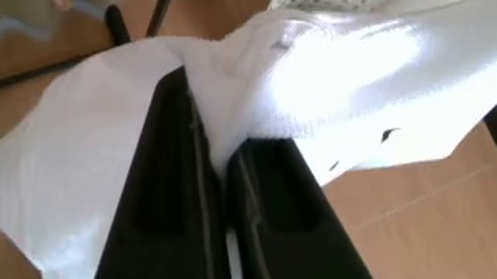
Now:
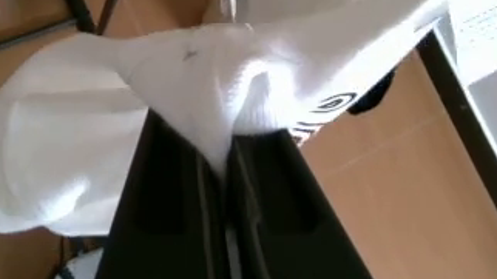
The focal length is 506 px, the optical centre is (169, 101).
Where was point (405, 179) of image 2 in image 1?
[456, 229]
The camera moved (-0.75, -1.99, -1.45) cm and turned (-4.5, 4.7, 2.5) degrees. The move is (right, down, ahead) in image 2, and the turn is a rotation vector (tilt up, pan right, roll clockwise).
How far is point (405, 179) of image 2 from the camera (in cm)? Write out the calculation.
In image 1: (456, 229)
Lens distortion: small
With the camera's turn undone = (456, 229) rotated by (4.5, -4.7, -2.5) degrees = (404, 172)
Disparity in y = 172 − 179 = -7 px, too small to triangulate
Depth by eye ≈ 149.3 cm
